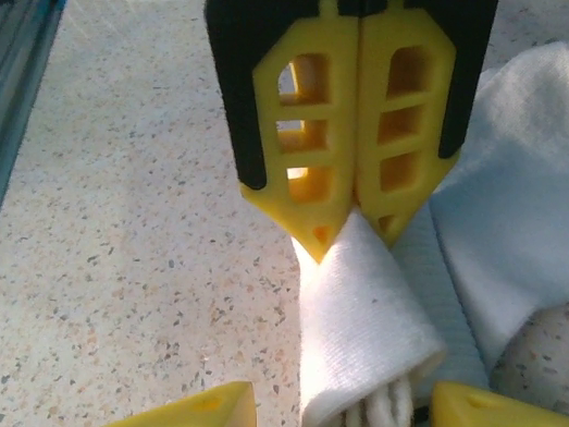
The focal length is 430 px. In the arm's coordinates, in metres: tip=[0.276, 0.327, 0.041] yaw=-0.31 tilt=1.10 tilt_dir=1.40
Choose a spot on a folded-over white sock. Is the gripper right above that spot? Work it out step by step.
Folded-over white sock: pixel (561, 193)
Spot straight below the gripper: (340, 400)
Offset right in the picture ≈ 0.069 m
Offset up in the picture ≈ 0.067 m
Picture right, in the arm's axes = (cos(yaw), sin(yaw)) = (cos(-0.31), sin(-0.31)) = (0.952, -0.305)
Picture up, in the arm's axes = (-sin(yaw), cos(yaw)) = (0.305, 0.952)
Move = offset right · picture right + offset up · picture up = 0.069 · (0.952, -0.305) + 0.067 · (0.305, 0.952) = (0.086, 0.043) m
Target = tip + move = (0.276, 0.327) + (0.086, 0.043) = (0.362, 0.370) m
Length of the move = √(0.086² + 0.043²) = 0.096 m
Lined up (within 0.02 m)? 0.096 ≥ 0.02, so no
